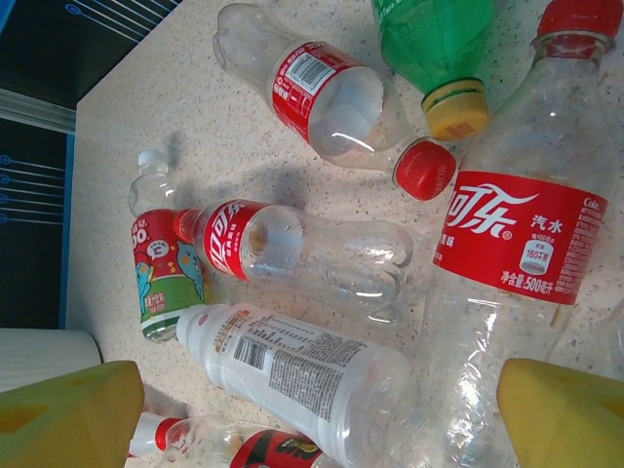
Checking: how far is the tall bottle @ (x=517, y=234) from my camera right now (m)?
0.149 metres.

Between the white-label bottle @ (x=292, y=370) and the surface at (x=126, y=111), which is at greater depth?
The surface at (x=126, y=111).

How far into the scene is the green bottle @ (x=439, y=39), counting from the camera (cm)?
19.4 centimetres.

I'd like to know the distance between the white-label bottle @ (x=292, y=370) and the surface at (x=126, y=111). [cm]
51.1 centimetres.

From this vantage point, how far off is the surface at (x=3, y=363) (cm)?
46.2 centimetres.

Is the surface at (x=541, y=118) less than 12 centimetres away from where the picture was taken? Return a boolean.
False

